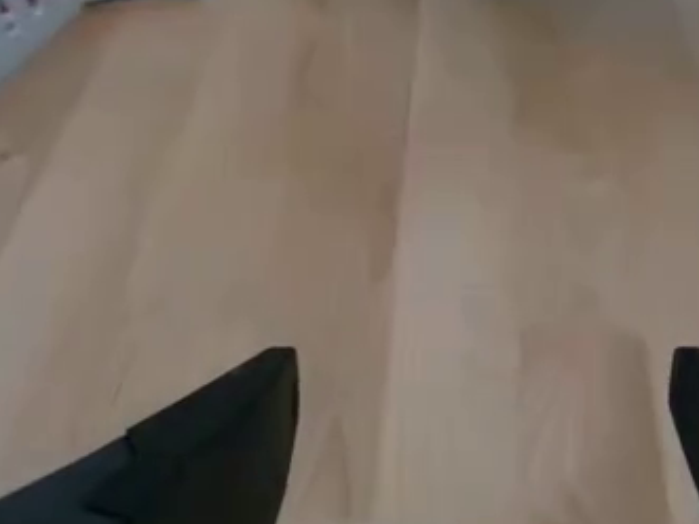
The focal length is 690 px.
depth of point <343, 298> (millimeters) = 230
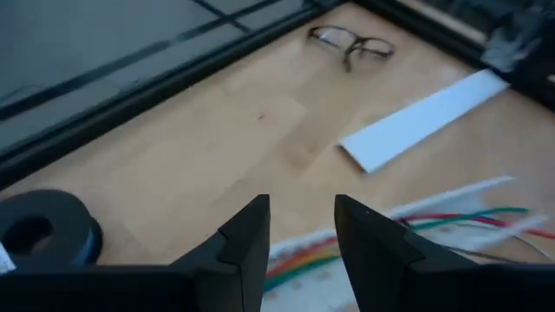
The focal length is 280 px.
depth of point <110, 218> (millimeters) = 226
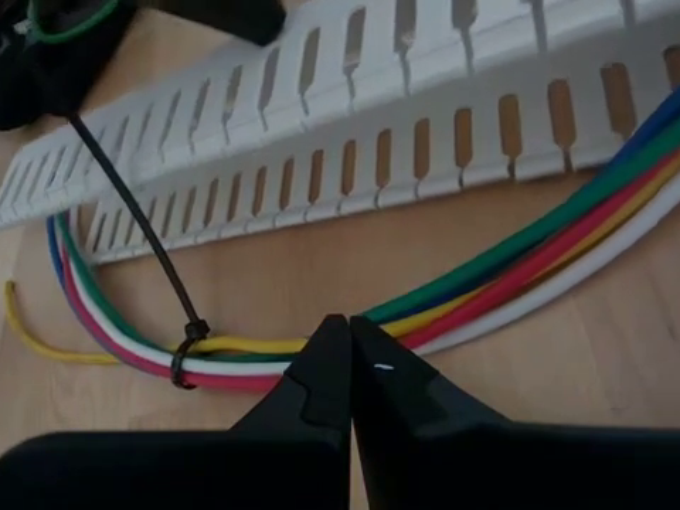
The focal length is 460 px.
depth of point <31, 284> (millimeters) = 272
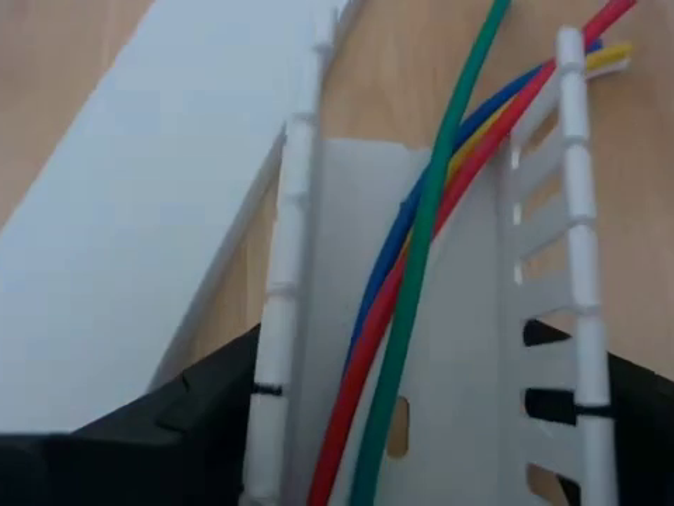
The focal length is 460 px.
depth of point <659, 110> (millimeters) = 125
